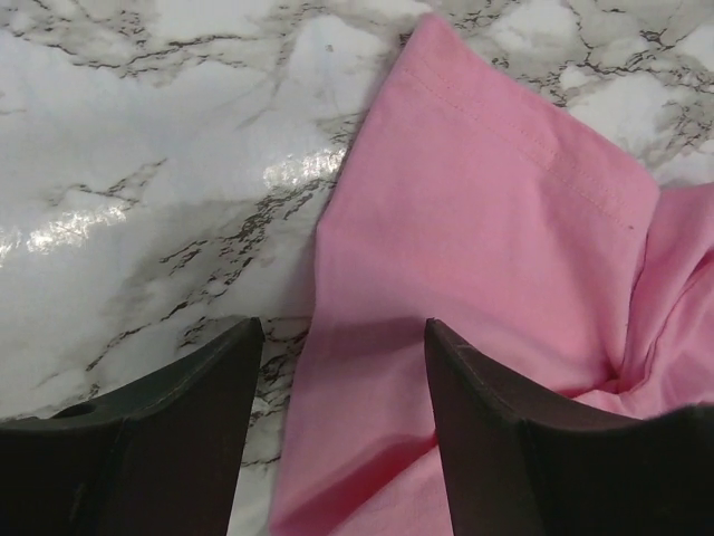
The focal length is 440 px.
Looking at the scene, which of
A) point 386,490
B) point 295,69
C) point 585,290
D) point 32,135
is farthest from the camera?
point 585,290

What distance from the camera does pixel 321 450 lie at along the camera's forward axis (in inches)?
6.59

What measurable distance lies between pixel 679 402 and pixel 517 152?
0.146m

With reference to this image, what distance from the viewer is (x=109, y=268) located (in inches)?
5.24

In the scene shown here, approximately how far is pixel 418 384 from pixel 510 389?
91mm

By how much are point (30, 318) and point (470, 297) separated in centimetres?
15.3

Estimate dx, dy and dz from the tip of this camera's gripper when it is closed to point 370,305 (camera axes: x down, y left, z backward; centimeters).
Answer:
(-0.7, -1.0, -1.4)

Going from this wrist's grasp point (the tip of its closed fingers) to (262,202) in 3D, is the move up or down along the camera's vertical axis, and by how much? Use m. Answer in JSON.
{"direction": "up", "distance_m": 0.042}

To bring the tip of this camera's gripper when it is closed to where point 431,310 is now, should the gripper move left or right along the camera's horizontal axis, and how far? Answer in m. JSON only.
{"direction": "right", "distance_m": 0.034}

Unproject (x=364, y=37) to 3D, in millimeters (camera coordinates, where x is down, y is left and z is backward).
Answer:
(-82, -1, -150)

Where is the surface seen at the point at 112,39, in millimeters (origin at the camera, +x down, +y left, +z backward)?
(-66, 71, -123)

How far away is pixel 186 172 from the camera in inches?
5.38

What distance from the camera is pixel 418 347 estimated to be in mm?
172

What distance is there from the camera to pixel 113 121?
12.7 centimetres

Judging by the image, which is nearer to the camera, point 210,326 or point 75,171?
point 75,171

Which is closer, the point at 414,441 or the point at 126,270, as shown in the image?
the point at 126,270

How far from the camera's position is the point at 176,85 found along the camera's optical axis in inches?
5.16

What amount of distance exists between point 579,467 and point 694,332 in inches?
8.76

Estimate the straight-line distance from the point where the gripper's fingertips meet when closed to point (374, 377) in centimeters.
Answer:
3.2

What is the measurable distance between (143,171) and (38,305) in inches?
1.97

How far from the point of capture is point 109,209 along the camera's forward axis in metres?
0.130

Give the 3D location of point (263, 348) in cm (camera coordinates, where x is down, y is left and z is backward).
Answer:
(2.7, 3.4, -15.6)

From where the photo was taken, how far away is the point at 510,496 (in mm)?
65

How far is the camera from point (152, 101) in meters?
0.129

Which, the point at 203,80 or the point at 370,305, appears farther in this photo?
the point at 370,305

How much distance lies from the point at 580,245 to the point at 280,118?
14.4 cm

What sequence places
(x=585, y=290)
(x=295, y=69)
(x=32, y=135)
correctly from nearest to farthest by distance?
(x=32, y=135)
(x=295, y=69)
(x=585, y=290)
